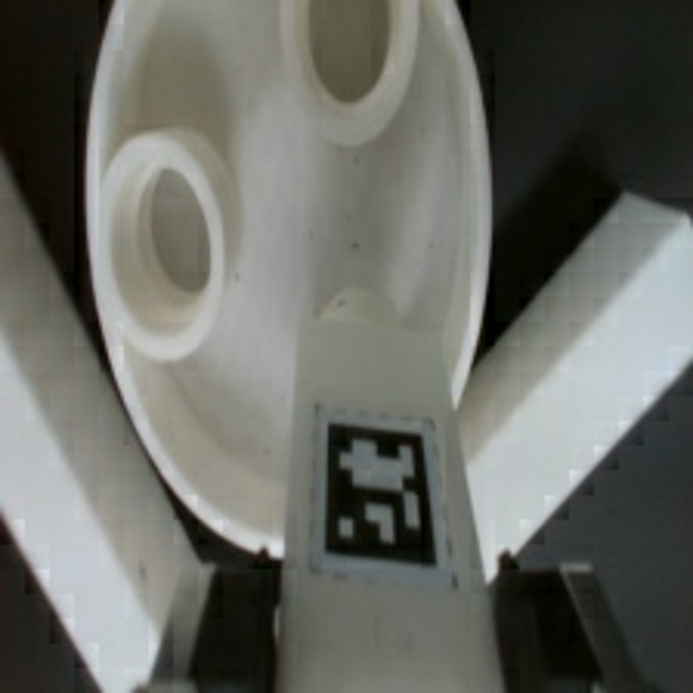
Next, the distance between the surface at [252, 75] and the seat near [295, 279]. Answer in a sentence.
The vector from the surface at [252, 75] to the seat near [295, 279] has a length of 0.037 m.
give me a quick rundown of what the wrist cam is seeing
A round piece with a raised rim and hollow ring-shaped sockets sits on a dark surface, with long blocky pieces on either side of it. A gripper part carrying a square black-and-white marker reaches in from the bottom of the frame. The image is a bit blurry.
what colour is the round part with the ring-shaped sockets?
It's white, slightly off-white in the shading.
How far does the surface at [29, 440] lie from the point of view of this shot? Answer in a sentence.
Judging by eye, the surface at [29, 440] is 0.130 m from the camera.
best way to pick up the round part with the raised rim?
Pinch it by the raised rim or the wall of one of its ring-shaped sockets, and keep the grip gentle.
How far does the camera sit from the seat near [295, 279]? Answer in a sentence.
From where the picture was taken, the seat near [295, 279] is about 0.154 m away.
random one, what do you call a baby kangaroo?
A baby kangaroo is called a joey.
